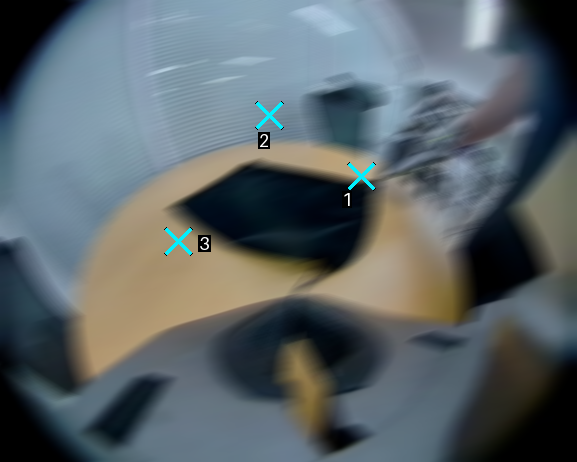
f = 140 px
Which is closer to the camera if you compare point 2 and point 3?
Point 3 is closest.
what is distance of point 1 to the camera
That's 0.332 m.
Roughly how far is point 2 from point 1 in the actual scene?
Estimated: 0.754 m.
